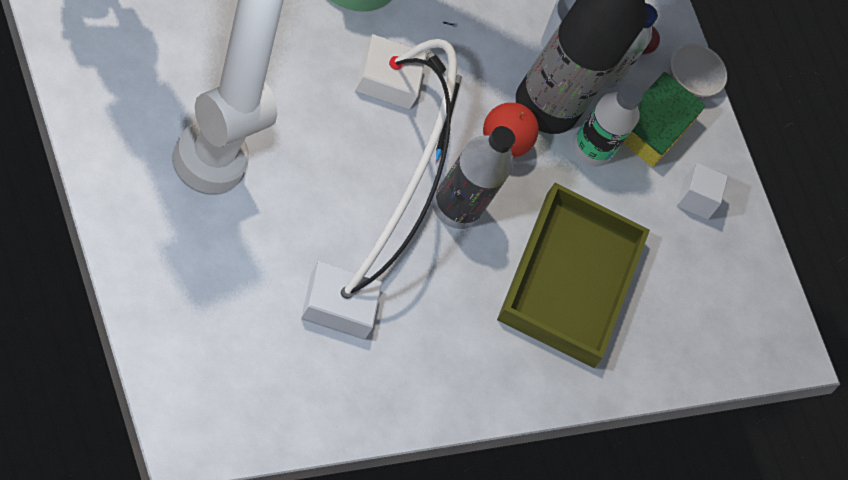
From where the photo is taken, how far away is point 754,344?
13.626 feet

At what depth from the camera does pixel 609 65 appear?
4.079 meters

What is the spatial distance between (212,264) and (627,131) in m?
0.569

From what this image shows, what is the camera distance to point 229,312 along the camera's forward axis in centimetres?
392.5

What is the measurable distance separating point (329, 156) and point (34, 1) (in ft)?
1.344

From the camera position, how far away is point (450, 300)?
4036 mm

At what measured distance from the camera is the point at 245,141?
4.051m

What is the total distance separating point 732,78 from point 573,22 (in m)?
1.172

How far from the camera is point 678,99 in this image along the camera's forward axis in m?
4.256

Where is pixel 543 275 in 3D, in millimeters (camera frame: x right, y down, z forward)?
(149, 44, 4095)

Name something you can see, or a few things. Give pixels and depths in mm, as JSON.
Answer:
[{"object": "bowl", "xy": [698, 69], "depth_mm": 4335}, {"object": "bottle", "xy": [608, 126], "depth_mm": 4132}]

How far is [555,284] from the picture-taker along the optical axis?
4.095 meters

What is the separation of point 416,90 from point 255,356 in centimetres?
43.6

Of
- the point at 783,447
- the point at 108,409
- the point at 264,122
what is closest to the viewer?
the point at 264,122

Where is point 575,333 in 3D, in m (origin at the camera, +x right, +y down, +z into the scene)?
(0.187, 0.116, 4.069)

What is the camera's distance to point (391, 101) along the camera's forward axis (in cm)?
414.5

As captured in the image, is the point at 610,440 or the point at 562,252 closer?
the point at 562,252

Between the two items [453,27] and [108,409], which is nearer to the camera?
[453,27]
